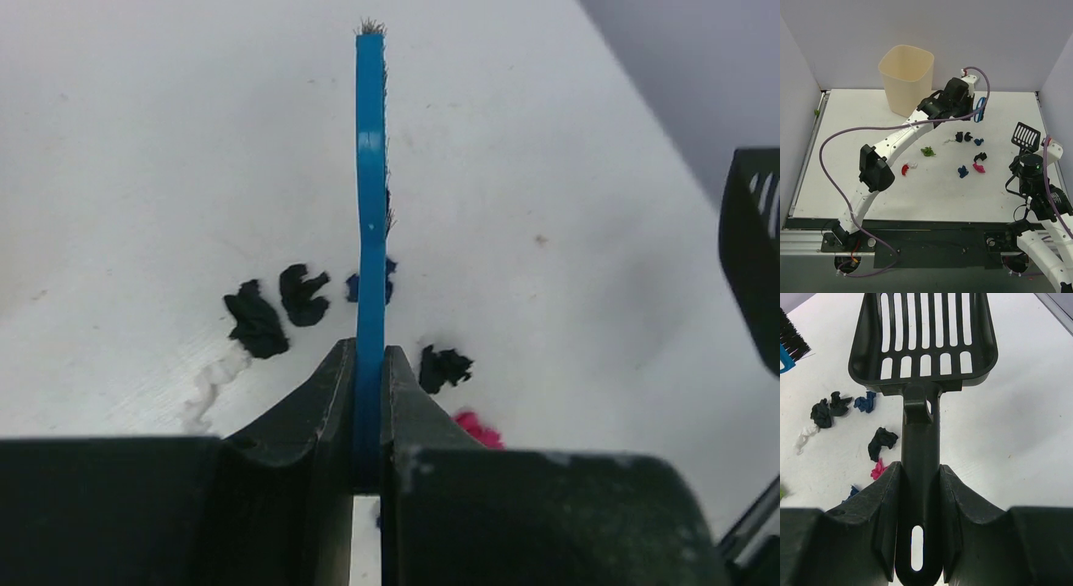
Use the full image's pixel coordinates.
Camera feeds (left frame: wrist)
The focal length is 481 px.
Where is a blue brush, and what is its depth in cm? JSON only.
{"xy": [370, 183], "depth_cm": 14.1}
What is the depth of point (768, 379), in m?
0.46
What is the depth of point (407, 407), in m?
0.10
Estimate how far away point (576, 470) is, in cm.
3.5
